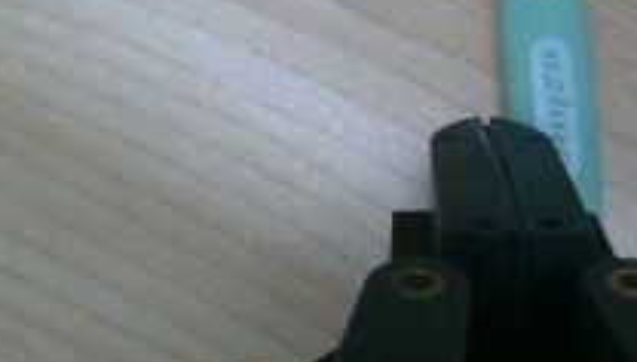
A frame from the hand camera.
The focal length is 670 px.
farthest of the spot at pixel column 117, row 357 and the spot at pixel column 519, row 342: the spot at pixel column 117, row 357
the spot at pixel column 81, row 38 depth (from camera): 12.6 centimeters
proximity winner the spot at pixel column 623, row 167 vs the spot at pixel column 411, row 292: the spot at pixel column 411, row 292
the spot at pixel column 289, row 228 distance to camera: 11.6 centimeters
